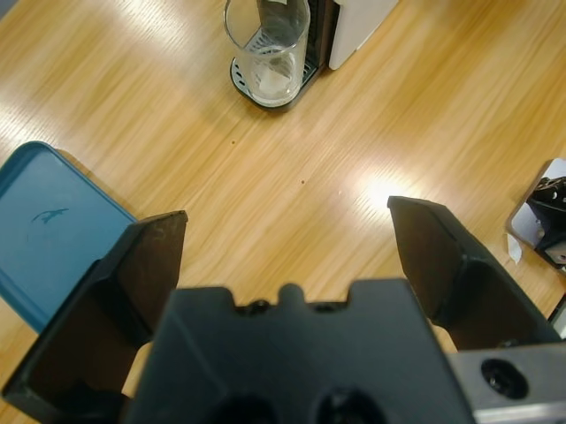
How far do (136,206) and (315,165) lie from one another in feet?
0.722

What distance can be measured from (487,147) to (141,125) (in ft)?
1.392

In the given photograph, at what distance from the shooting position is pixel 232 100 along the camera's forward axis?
0.323m

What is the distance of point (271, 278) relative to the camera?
0.309m

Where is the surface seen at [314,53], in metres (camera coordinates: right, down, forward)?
(0.028, -0.191, 0.285)

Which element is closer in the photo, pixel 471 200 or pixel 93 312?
pixel 93 312

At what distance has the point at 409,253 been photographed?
104 mm

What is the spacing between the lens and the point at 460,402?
0.125ft

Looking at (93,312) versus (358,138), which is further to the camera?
(358,138)

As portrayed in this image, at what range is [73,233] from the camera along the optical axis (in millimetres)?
311

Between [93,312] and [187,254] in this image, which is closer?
[93,312]

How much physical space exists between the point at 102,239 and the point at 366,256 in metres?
0.314

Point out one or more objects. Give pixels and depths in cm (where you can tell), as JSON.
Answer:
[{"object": "tray", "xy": [44, 230], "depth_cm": 31.1}, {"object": "glass", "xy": [267, 44]}]

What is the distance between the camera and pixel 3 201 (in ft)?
1.029

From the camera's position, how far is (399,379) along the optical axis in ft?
0.134

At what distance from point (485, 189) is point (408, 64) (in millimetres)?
181

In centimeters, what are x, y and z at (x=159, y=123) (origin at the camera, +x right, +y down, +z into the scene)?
(-15.9, -13.0, 32.1)

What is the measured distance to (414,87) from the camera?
323 millimetres
